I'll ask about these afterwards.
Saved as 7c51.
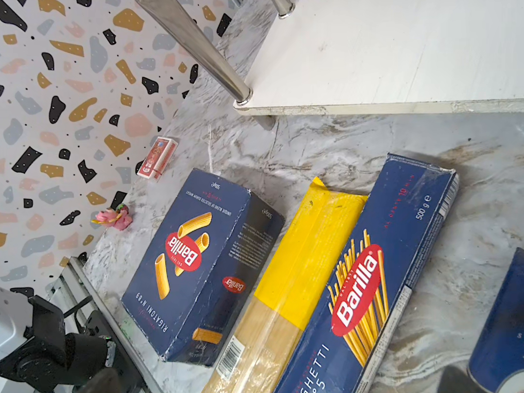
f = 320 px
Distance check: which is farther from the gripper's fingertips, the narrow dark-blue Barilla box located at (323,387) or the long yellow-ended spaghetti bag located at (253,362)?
The long yellow-ended spaghetti bag.
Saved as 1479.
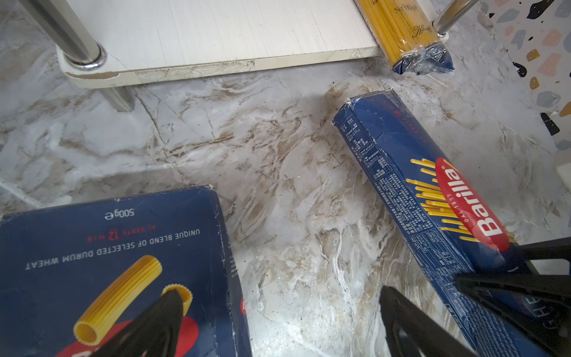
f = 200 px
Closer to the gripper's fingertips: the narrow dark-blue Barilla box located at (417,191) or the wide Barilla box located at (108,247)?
The wide Barilla box.
